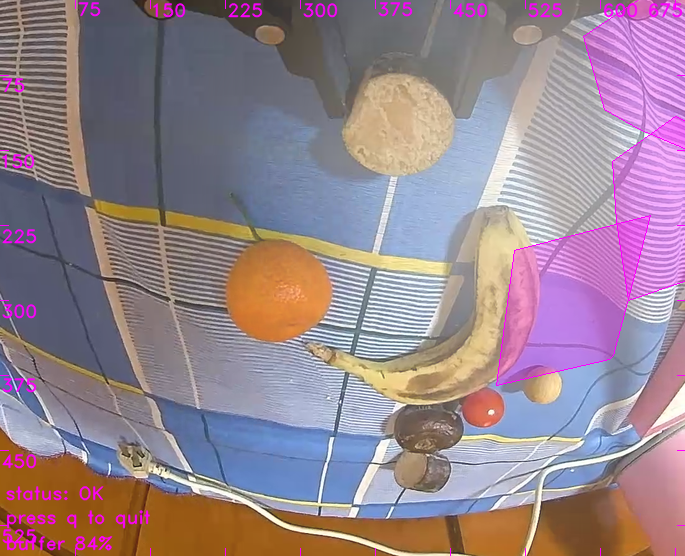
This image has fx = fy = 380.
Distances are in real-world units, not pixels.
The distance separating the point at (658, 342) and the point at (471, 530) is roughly 14.9 inches.
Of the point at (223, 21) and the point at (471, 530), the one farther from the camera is the point at (471, 530).
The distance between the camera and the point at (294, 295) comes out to 5.4 inches.
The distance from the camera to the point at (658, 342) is 6.4 inches.
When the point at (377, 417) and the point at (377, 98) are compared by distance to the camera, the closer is the point at (377, 98).
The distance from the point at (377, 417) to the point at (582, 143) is 8.0 inches.
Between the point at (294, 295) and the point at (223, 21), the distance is 3.8 inches.
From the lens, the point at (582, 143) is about 3.9 inches away.
